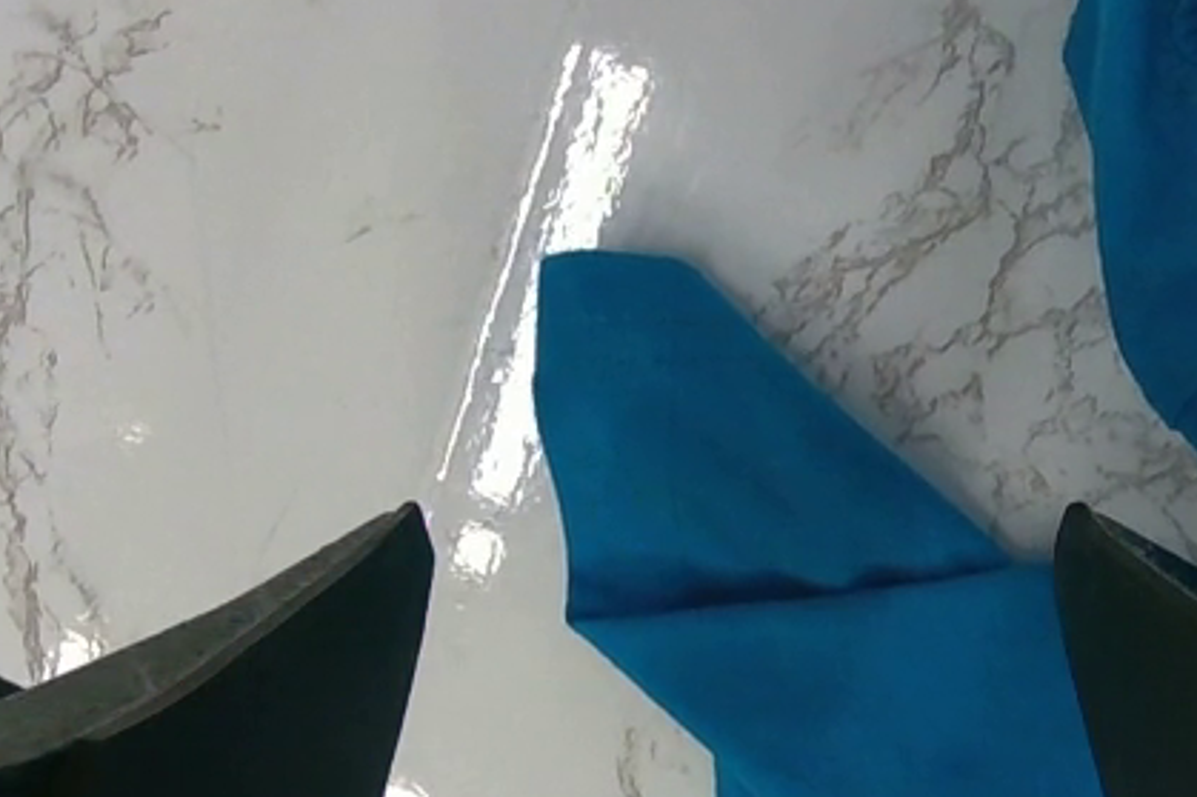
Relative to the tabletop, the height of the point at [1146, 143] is 3 cm.
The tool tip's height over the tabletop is 6 cm.
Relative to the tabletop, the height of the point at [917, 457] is 0 cm.
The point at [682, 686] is 2 cm above the tabletop.
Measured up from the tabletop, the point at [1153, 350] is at 3 cm.
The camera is 20 cm above the tabletop.
